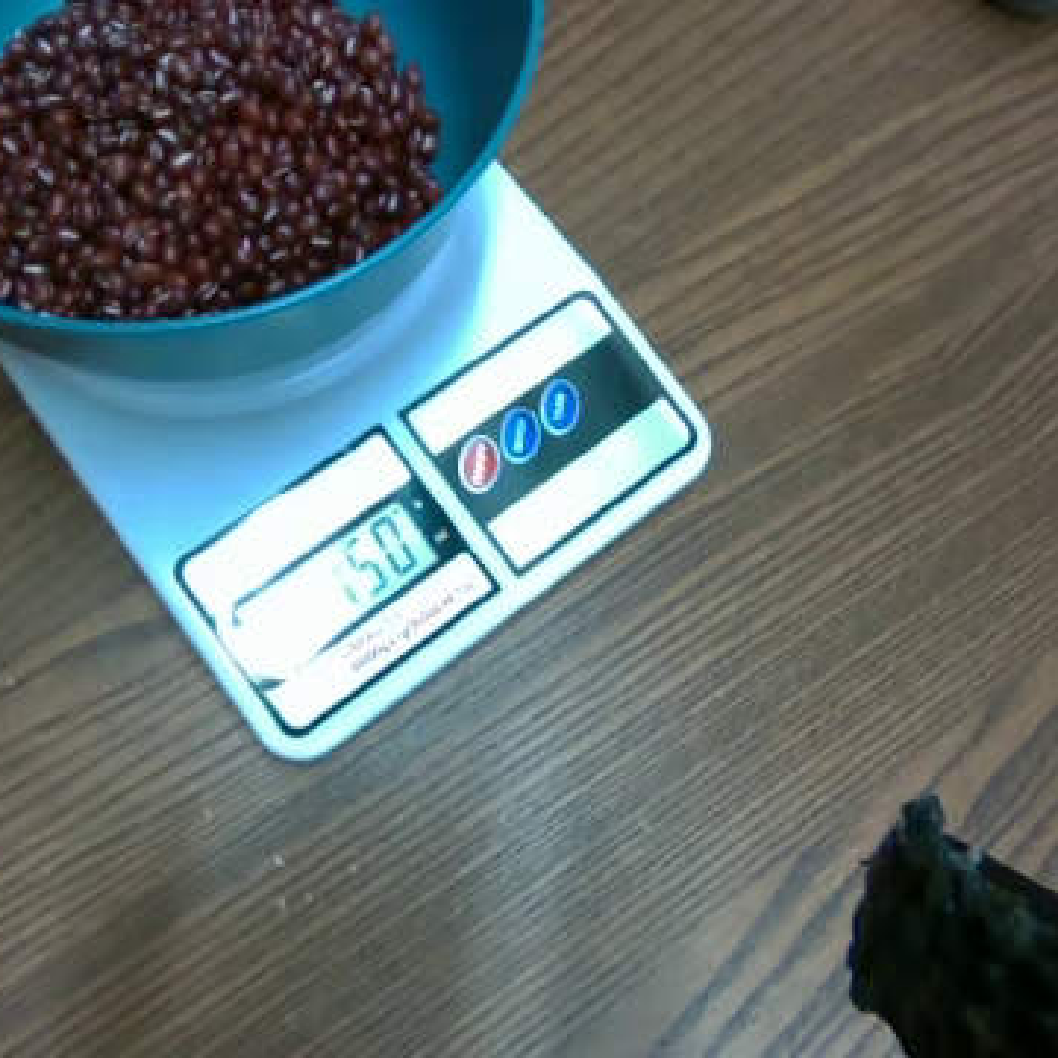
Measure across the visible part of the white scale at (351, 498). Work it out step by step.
True span ≈ 15.0 cm
Edge pixels: (136, 559), (574, 251)
Span in the image = √((574 - 136)² + (559 - 251)²) = 535 px
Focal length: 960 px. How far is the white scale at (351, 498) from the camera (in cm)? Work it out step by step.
Depth = focal length × true span / span in the image = 960 × 15.0 / 535 = 26.9 cm
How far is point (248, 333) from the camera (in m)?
0.19
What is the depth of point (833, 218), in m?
0.31
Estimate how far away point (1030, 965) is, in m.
0.07
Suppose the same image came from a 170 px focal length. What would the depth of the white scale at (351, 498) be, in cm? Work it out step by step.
Depth = focal length × true span / span in the image = 170 × 15.0 / 535 = 4.8 cm
